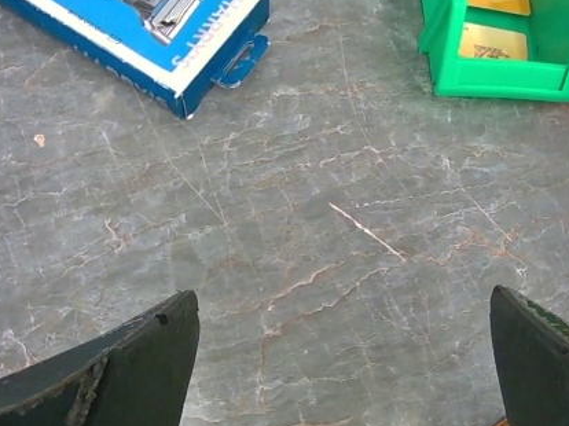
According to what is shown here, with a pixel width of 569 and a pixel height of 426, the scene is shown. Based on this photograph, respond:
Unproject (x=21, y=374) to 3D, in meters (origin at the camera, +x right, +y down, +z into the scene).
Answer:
(-0.044, 0.027, 0.094)

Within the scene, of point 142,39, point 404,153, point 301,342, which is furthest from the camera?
point 404,153

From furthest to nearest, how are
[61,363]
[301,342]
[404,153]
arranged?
[404,153]
[301,342]
[61,363]

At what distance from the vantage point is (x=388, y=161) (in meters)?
0.407

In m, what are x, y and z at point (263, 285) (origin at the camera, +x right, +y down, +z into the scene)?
(-0.014, 0.049, 0.367)

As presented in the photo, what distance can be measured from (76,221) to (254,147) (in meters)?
0.130

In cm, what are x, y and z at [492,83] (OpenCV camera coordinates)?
(15.9, -10.0, 40.1)

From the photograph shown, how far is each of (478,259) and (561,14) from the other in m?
0.213

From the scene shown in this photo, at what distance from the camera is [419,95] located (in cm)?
43.0

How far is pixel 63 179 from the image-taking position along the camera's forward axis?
377 millimetres

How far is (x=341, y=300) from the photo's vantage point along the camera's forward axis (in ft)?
1.207

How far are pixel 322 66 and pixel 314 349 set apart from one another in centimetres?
21.9

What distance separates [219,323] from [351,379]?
3.72 inches

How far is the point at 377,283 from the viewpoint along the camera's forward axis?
375 millimetres

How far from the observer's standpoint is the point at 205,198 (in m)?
0.383

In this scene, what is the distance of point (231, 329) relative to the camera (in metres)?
0.355

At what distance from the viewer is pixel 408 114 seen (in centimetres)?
42.3

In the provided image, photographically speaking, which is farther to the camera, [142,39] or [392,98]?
[392,98]

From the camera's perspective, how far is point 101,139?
0.390m

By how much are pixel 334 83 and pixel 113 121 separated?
0.543 ft

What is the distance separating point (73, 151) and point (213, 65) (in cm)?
11.2

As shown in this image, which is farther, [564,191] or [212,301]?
[564,191]
